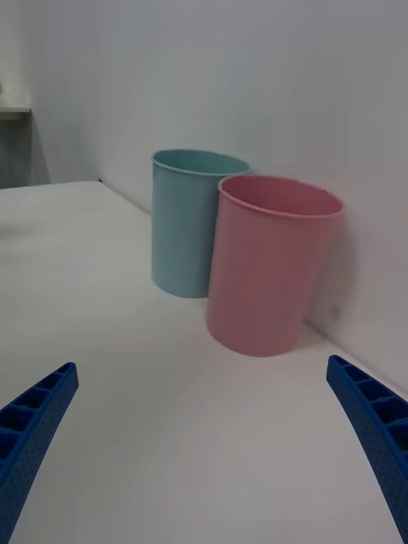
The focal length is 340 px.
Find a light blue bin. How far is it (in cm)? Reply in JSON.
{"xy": [189, 223], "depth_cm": 51.3}
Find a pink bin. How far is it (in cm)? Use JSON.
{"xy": [270, 264], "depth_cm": 40.4}
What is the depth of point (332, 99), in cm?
44.1
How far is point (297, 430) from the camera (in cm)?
38.8
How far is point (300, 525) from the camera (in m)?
0.30
